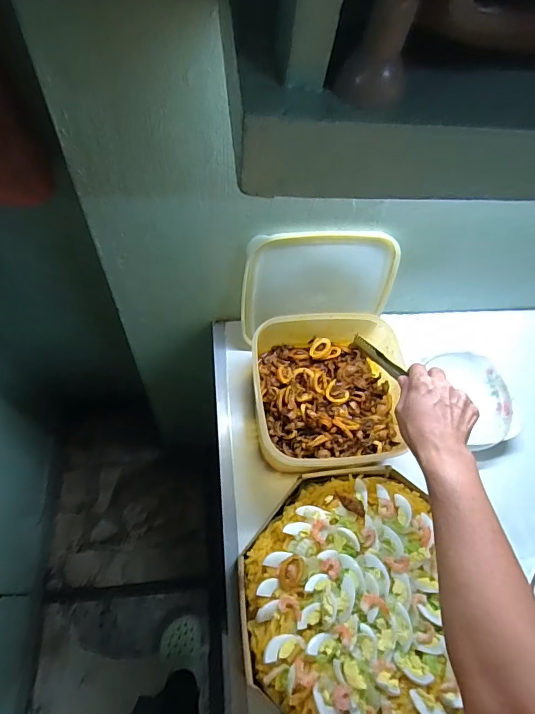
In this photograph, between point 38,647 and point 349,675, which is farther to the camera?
point 38,647

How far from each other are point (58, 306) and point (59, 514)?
1.842 ft

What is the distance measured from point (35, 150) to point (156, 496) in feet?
3.169

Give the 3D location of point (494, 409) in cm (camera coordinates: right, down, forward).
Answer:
(35.8, 8.2, 68.9)

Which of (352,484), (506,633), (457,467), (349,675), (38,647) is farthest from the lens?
(38,647)

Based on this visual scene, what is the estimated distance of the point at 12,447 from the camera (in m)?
1.088

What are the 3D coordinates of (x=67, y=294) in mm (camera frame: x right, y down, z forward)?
(-515, -160, 1128)

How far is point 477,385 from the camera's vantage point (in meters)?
0.712

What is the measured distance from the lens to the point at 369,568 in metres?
0.528

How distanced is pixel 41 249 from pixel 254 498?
2.644 ft

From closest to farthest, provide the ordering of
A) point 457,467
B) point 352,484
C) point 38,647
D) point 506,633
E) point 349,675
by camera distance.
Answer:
point 506,633
point 457,467
point 349,675
point 352,484
point 38,647

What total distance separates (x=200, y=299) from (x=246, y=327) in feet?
0.267

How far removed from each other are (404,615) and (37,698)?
1.021m

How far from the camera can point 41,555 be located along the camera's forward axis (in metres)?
1.127

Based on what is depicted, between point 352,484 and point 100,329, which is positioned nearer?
point 352,484

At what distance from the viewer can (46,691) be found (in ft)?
3.440

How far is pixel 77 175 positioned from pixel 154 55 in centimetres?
14.2

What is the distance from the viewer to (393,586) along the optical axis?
524 mm

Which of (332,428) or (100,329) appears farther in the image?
(100,329)

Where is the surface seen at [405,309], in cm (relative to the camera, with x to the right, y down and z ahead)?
(23.3, -7.9, 73.9)

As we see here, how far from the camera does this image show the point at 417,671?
48.2cm

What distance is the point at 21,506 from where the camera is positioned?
1098 mm

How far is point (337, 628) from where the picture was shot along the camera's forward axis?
49.2 cm
